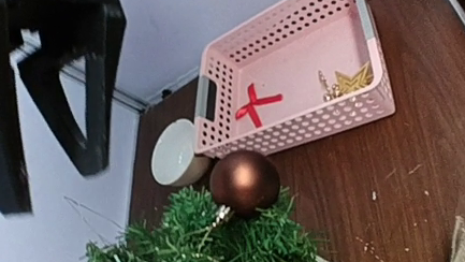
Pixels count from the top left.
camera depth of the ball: 23 centimetres.
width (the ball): 4 centimetres.
